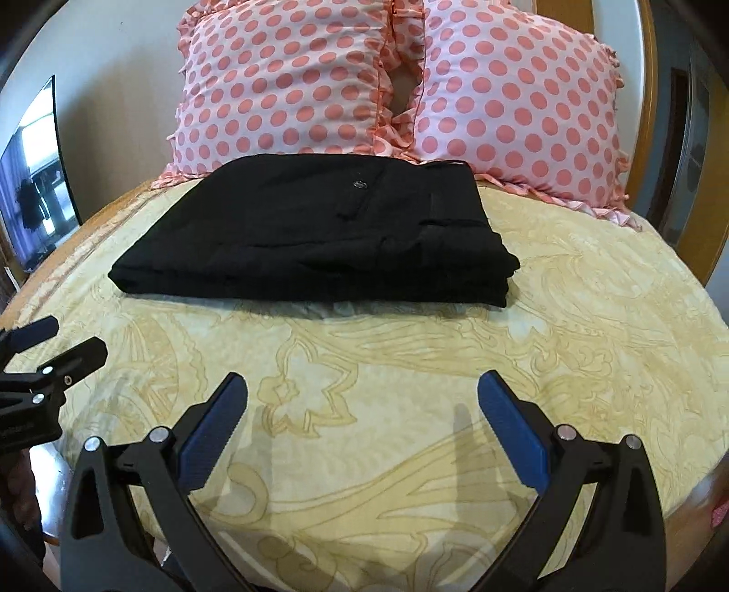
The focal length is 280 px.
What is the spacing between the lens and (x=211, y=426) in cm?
7.5

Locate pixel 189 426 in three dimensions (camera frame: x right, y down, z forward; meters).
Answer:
(-0.053, 0.039, 0.068)

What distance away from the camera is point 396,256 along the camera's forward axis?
0.14 m

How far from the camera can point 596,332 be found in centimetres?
14.1

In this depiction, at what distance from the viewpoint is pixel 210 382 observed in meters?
0.12

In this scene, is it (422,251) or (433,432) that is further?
(422,251)

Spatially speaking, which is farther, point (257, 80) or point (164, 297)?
point (257, 80)

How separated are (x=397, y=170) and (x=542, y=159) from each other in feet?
0.76

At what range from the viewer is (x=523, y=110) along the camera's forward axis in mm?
279

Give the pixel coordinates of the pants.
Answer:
[315, 237]

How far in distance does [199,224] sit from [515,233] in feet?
0.96

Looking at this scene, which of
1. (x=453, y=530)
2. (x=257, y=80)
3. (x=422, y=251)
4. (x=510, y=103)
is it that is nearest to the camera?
(x=453, y=530)

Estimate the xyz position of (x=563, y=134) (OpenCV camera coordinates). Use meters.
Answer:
(0.291, -0.238, 0.275)

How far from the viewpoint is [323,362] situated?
13.8 cm

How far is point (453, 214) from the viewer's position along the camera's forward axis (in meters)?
0.20

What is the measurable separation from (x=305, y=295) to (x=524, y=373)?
0.13 metres

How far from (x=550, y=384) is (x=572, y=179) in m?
0.37

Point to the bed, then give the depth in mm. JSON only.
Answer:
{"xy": [410, 364], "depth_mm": 136}

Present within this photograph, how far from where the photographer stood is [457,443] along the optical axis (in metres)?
0.10
